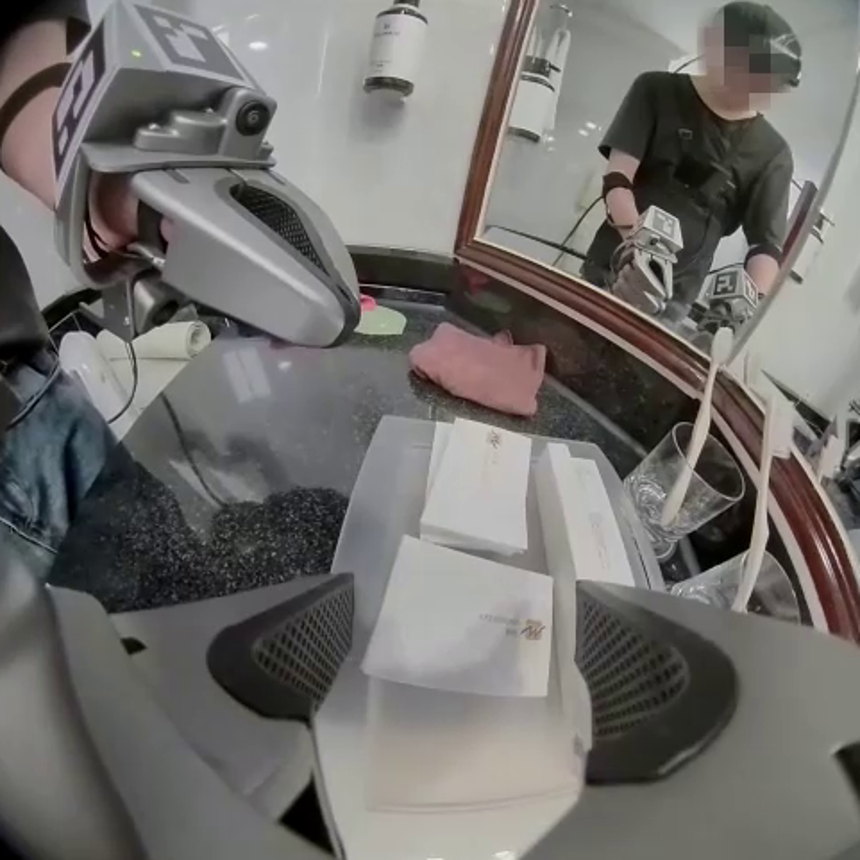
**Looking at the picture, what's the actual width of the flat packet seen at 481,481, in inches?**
The flat packet seen at 481,481 has a width of 2.2 inches.

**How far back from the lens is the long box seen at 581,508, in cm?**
The camera is separated from the long box seen at 581,508 by 15.4 centimeters.

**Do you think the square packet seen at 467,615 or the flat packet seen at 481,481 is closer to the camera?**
Measured from the camera, the closer of the square packet seen at 467,615 and the flat packet seen at 481,481 is the square packet.

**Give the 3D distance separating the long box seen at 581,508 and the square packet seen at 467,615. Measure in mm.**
A straight line from the long box seen at 581,508 to the square packet seen at 467,615 would be 90 millimeters long.

